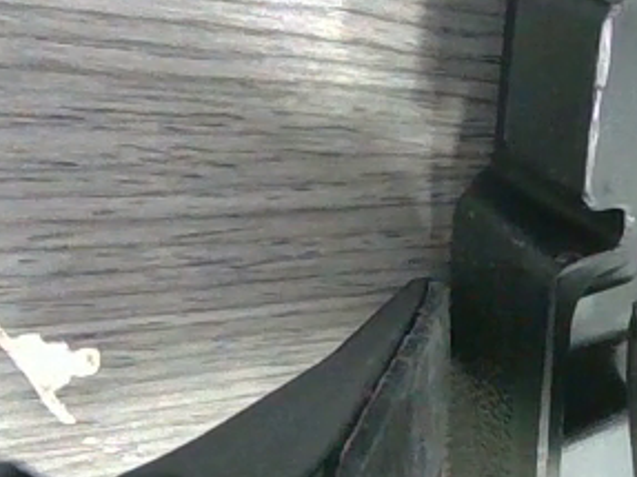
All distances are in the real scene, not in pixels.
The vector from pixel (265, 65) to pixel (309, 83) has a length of 7 millimetres.
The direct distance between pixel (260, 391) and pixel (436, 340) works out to 29 millimetres.
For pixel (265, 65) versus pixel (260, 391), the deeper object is pixel (260, 391).
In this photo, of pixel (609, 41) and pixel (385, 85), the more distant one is pixel (385, 85).
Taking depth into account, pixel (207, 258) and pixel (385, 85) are 33 millimetres apart.
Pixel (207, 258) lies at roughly 133 millimetres from the camera.
